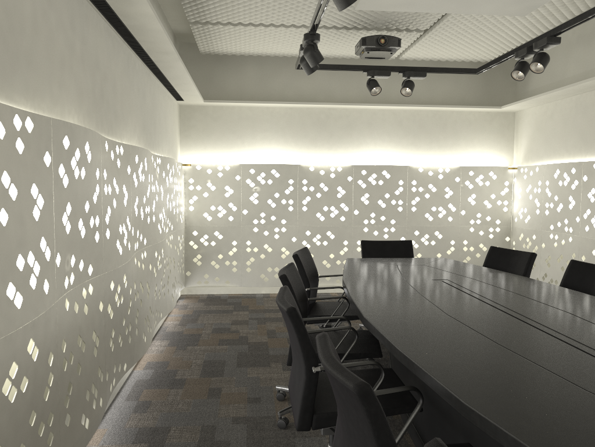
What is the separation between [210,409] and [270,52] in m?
3.58

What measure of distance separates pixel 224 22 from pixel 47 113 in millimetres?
2565

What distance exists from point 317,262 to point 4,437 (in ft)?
13.9

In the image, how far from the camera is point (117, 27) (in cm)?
277

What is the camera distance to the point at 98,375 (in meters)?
2.34

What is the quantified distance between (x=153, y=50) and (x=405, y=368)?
241cm

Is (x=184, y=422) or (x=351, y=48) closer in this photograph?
(x=184, y=422)

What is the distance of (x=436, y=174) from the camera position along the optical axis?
18.4 feet

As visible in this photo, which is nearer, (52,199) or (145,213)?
(52,199)

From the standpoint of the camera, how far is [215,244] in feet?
17.8

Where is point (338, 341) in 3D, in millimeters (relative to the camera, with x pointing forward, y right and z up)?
(2627, 209, -603)

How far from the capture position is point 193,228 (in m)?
5.39

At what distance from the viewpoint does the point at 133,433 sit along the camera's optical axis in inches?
96.5

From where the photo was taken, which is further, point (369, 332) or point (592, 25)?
point (592, 25)

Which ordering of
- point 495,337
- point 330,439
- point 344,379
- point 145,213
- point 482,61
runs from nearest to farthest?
point 344,379 → point 495,337 → point 330,439 → point 145,213 → point 482,61

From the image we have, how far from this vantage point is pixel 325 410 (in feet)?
6.07

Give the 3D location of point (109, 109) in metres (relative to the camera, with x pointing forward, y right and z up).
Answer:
(2.76, -1.01, 0.61)

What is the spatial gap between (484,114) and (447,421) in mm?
4514

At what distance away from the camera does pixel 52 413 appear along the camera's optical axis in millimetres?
1819

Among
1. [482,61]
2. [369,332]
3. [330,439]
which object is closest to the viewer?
[330,439]

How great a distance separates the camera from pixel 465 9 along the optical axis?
283 cm

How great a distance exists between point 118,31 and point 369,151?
334 centimetres

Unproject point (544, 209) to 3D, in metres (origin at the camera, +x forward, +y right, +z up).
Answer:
(5.08, 2.43, 0.14)
